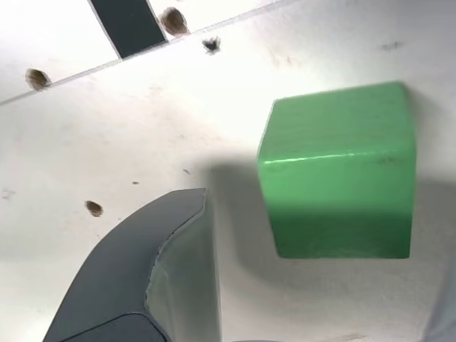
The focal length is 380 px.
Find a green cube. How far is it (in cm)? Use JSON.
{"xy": [337, 154], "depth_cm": 9.7}
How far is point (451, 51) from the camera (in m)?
0.108
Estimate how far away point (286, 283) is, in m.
0.194
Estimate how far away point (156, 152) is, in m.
0.160
